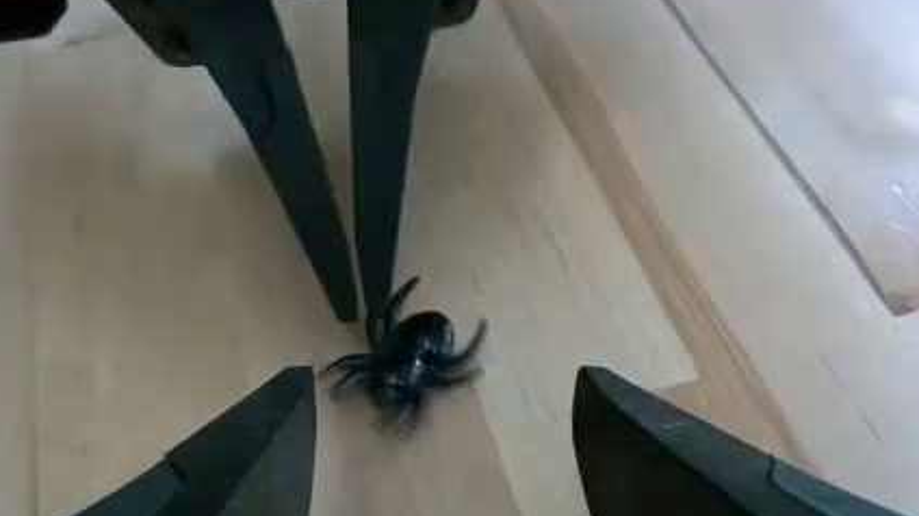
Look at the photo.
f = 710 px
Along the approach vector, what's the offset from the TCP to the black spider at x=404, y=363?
~1.2 in
